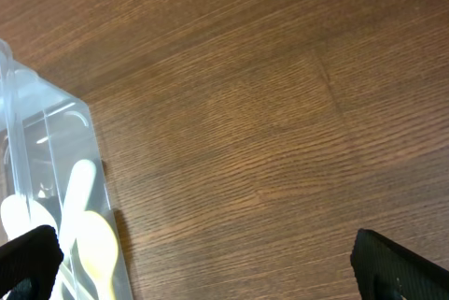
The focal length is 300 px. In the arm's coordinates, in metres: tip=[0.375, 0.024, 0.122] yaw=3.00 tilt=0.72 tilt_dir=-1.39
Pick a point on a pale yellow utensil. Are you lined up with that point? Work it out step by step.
Pale yellow utensil: at (94, 235)
Spot straight below the gripper: (254, 222)
Gap right in the image ≈ -0.123 m
Gap up in the image ≈ -0.011 m
Image right, in the arm's axes = (cos(yaw), sin(yaw)) = (cos(3.00), sin(3.00)) = (-0.990, 0.141)
Image up, in the arm's axes = (-sin(yaw), cos(yaw)) = (-0.141, -0.990)
Move = gap right × image right + gap up × image up = -0.123 × (-0.990, 0.141) + (-0.011) × (-0.141, -0.990) = (0.123, -0.006) m
Target = tip + move = (0.375, 0.024) + (0.123, -0.006) = (0.498, 0.018) m
Length of the move = √(0.123² + (-0.006)²) = 0.123 m
Lined up (within 0.02 m)? 0.123 ≥ 0.02, so no
